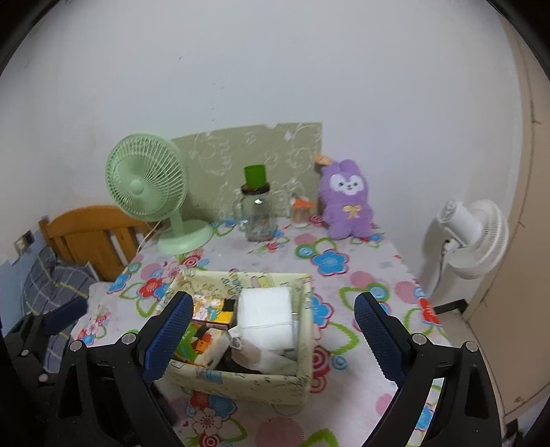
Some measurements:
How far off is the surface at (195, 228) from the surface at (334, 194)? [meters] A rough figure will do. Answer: 0.40 m
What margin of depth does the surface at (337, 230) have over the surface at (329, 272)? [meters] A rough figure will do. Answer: 0.09 m
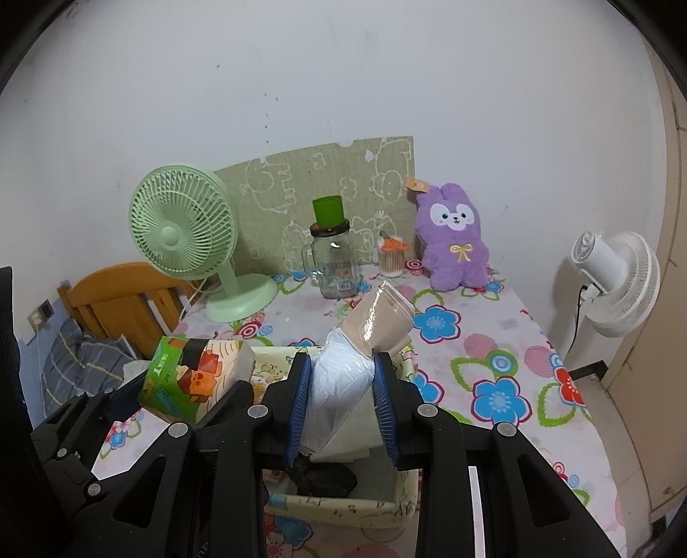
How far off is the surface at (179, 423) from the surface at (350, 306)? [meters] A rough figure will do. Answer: 0.42 m
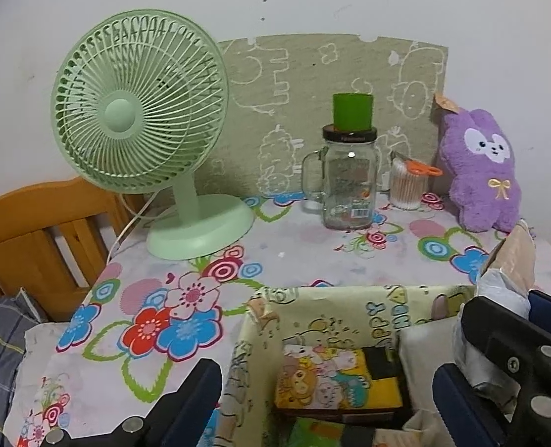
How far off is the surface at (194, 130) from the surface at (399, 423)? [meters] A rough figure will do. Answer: 0.31 m
